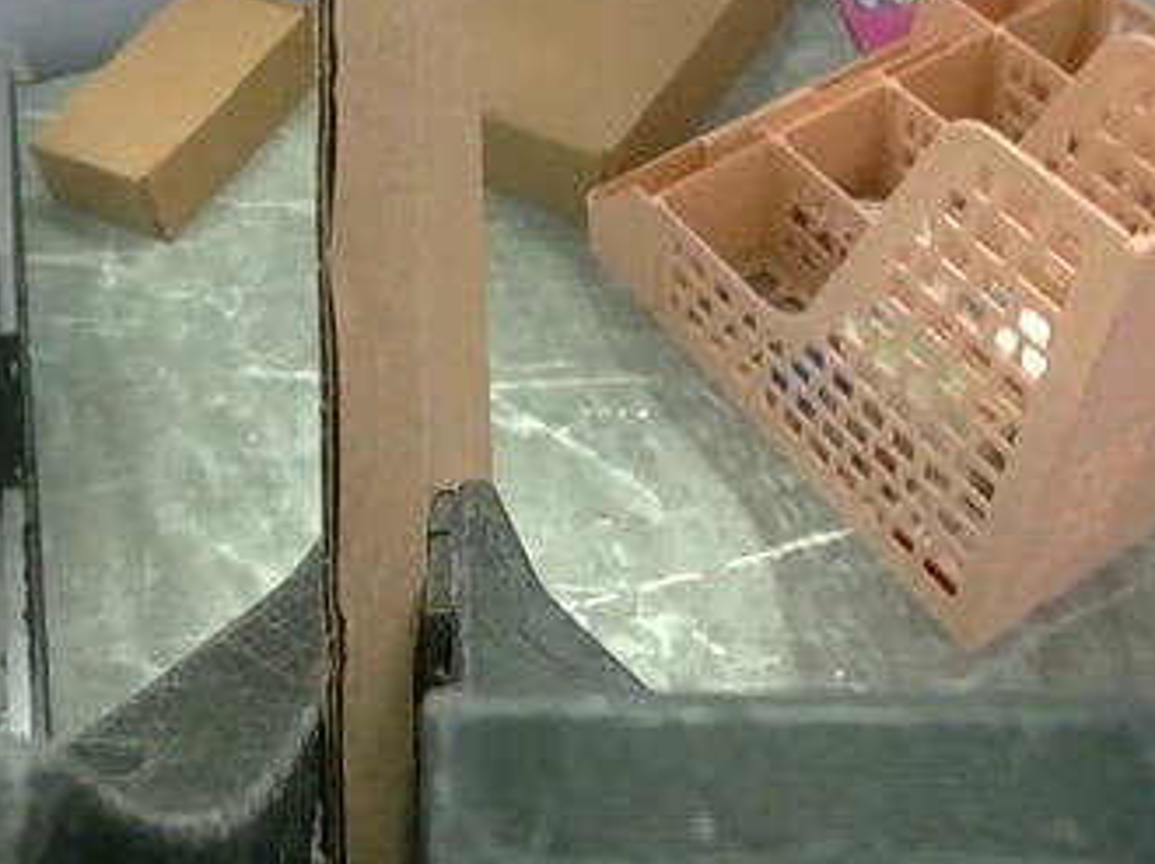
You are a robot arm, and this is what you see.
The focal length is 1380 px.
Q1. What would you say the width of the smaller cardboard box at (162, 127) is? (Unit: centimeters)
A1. 11.0cm

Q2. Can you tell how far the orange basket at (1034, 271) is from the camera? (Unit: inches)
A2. 19.0in

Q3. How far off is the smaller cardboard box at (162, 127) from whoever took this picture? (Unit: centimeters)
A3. 84.3cm

